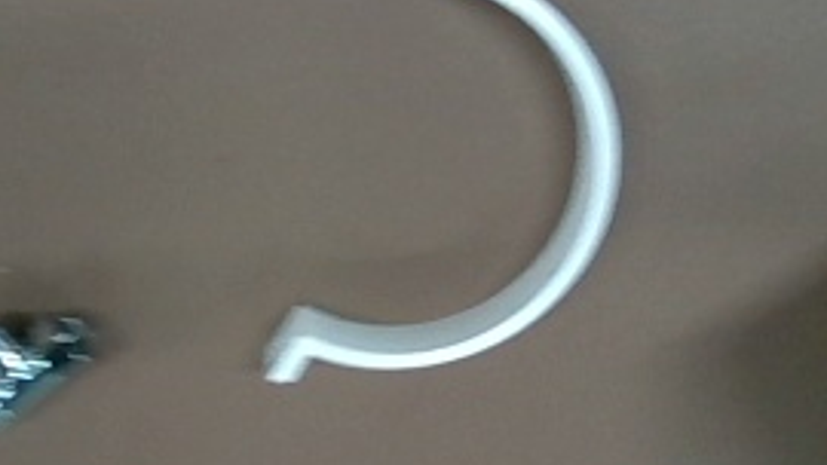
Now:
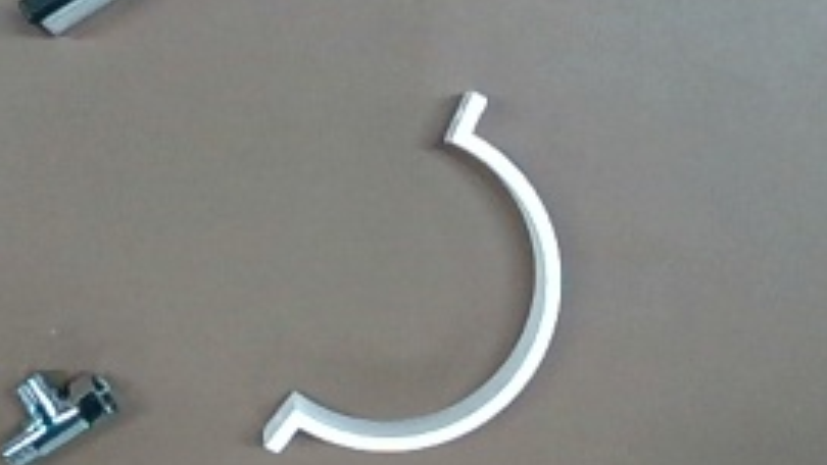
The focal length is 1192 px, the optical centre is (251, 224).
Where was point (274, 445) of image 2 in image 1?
[282, 375]
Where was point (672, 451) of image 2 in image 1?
[764, 321]
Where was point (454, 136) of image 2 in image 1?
out of view
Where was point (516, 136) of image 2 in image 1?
out of view
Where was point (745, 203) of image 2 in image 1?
out of view
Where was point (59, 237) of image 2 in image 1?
out of view
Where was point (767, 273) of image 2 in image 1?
out of view
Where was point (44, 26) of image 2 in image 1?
out of view
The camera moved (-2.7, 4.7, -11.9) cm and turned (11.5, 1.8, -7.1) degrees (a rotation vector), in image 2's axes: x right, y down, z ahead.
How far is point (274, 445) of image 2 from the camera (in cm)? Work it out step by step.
Same point in image 1: (282, 375)
Lens distortion: small
With the camera's turn undone = (282, 375) rotated by (-11.5, -1.8, 7.1) degrees = (210, 628)
Parallax in y = 628 - 445 = 183 px
Pixels from centre = 628 - 224 = 404 px
Depth = (focal length * move down - pixels from centre * move ahead) / parallax = (1192 * 4.7 - 404 * (-11.9)) / 183 = (5602.4 - (-4807.6)) / 183 = 10410 / 183 = 56.9 cm
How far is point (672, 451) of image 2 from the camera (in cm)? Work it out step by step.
Same point in image 1: (764, 321)
Lens distortion: small
With the camera's turn undone = (764, 321) rotated by (-11.5, -1.8, 7.1) degrees = (710, 629)
Parallax in y = 629 - 451 = 178 px
Pixels from centre = 629 - 224 = 405 px
Depth = (focal length * move down - pixels from centre * move ahead) / parallax = (1192 * 4.7 - 405 * (-11.9)) / 178 = (5602.4 - (-4819.5)) / 178 = 10421.9 / 178 = 58.5 cm
